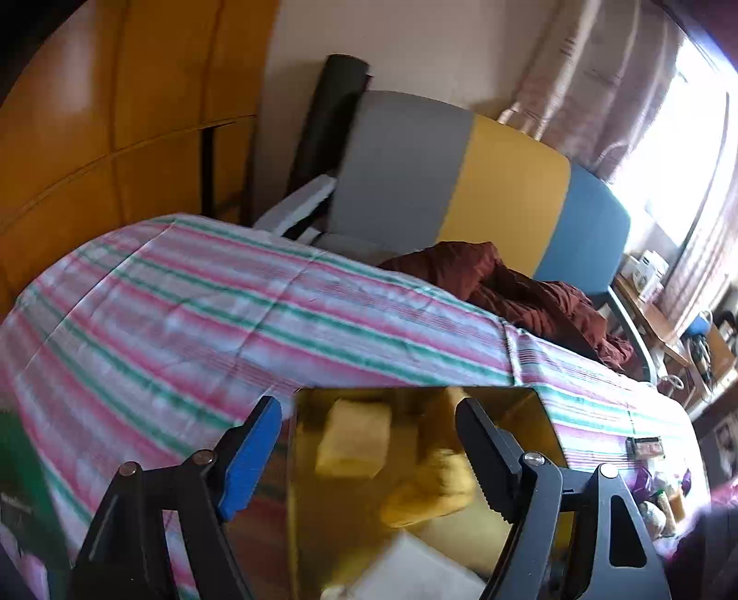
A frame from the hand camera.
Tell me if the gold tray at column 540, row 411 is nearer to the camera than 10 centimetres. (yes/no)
No

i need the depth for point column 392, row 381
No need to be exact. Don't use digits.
Thirty-three centimetres

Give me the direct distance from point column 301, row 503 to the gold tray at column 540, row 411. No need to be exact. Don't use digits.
Twenty-seven centimetres

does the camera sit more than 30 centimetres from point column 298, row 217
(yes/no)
Yes

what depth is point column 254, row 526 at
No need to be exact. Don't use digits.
Nineteen centimetres

